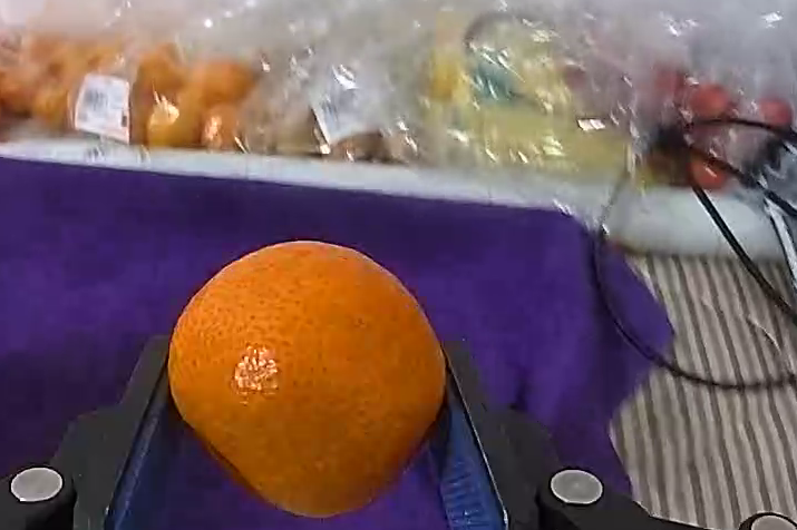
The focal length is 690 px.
Operator: distance from camera to the large orange at (308, 370), in millimetres? Digits only.
Robot: 93
Operator: How far off is the purple towel at (11, 305) from whoever took this picture, in millimetres? Digits only.
Robot: 325
Operator: What's the grasp width for the large orange at (308, 370), in millimetres? Digits only.
Robot: 41
Operator: Taking depth into account, what's the distance between the large orange at (308, 370) and the purple towel at (11, 305), in millimetres? Digits only.
Robot: 279
